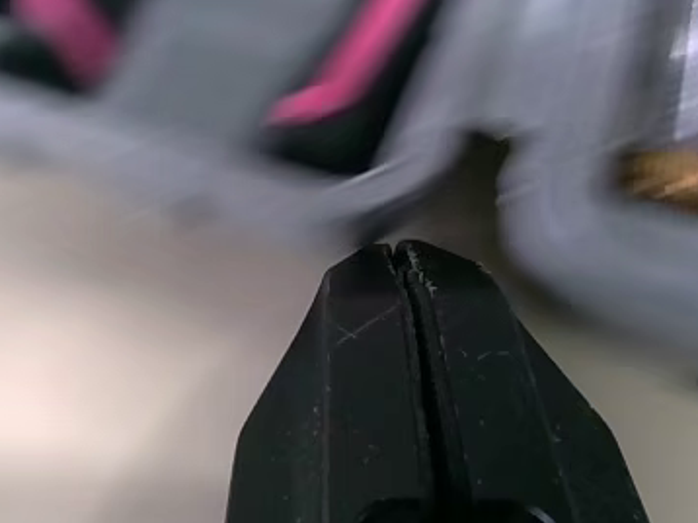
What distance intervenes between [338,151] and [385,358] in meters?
0.030

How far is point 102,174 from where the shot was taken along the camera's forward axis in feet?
0.316

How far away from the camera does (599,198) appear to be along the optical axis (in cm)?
7.9

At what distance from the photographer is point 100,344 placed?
92mm

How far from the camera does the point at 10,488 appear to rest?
8.6cm

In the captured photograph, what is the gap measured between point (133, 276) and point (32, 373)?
16 mm

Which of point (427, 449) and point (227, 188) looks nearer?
point (427, 449)

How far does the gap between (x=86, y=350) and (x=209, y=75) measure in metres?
0.037

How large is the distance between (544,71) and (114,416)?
0.209 feet

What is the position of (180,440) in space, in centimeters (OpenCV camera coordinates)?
(-1.9, 2.0, 8.7)

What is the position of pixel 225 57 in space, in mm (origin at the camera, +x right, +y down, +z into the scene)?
(-16, -26, 97)

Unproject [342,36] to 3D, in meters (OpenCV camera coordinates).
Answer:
(-0.001, -0.028, 0.093)

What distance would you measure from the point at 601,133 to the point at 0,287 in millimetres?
73

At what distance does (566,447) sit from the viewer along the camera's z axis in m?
0.063

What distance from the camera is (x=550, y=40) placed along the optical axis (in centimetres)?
8.9

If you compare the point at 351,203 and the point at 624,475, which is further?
the point at 351,203

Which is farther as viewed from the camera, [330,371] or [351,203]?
[351,203]

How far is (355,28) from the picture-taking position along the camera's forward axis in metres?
0.091

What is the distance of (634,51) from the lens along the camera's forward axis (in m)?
0.089

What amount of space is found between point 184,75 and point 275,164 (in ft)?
0.061

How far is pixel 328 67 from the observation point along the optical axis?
0.295 feet
